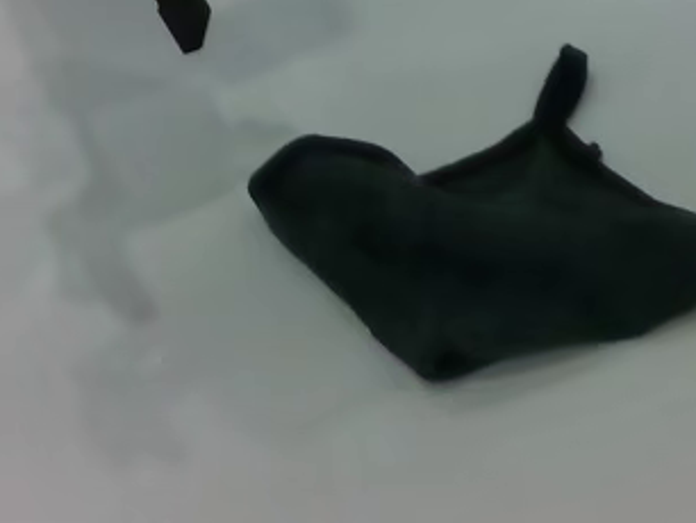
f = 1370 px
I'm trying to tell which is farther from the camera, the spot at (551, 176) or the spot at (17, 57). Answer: The spot at (17, 57)
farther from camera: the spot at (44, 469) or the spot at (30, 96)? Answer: The spot at (30, 96)
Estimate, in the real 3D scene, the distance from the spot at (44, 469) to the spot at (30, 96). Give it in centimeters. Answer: 19.8cm
